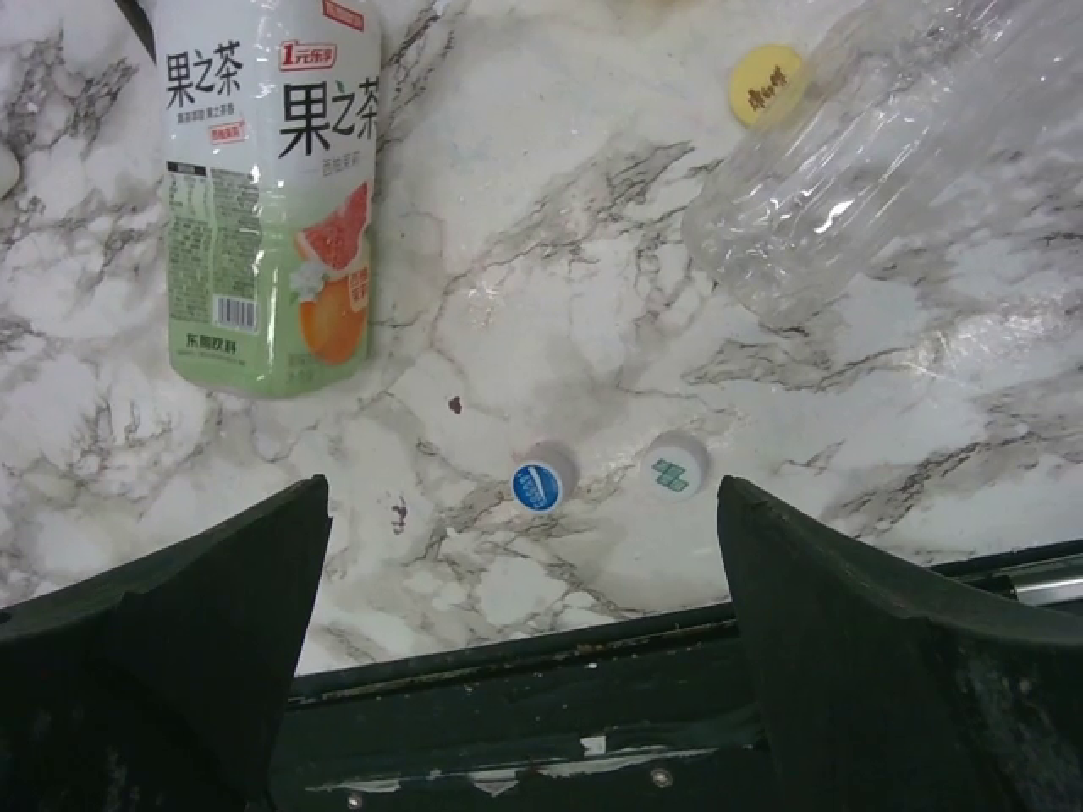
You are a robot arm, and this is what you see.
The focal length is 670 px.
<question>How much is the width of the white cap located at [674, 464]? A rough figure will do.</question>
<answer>3cm</answer>
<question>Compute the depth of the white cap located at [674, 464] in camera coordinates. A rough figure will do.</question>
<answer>31cm</answer>
